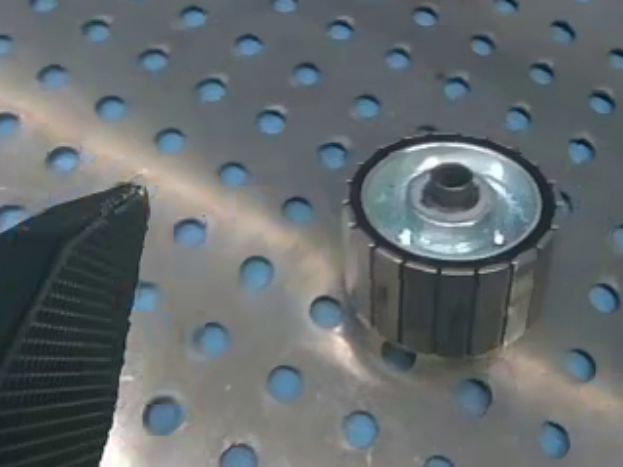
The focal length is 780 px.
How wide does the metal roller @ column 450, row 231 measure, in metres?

~0.042 metres.

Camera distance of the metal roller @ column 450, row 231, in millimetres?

~157 millimetres.

